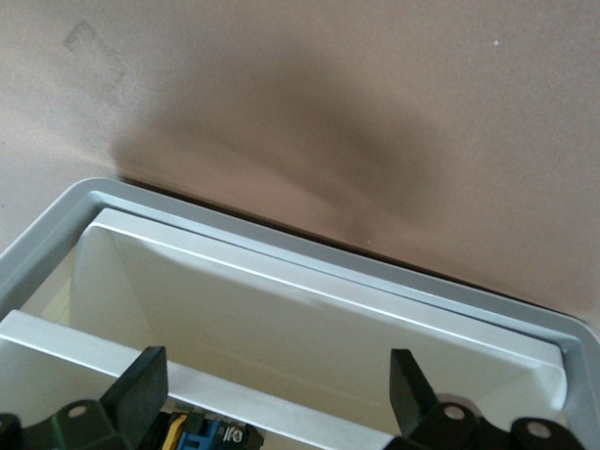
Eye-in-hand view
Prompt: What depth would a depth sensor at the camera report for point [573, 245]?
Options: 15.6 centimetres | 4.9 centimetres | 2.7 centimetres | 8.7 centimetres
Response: 15.6 centimetres

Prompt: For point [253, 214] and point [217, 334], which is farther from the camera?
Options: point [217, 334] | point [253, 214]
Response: point [217, 334]

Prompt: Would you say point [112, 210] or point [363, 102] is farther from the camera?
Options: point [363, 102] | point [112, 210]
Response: point [112, 210]

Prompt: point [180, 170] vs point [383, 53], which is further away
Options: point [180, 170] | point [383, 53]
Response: point [180, 170]

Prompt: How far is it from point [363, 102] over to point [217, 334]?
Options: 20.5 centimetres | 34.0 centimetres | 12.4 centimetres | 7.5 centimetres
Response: 20.5 centimetres

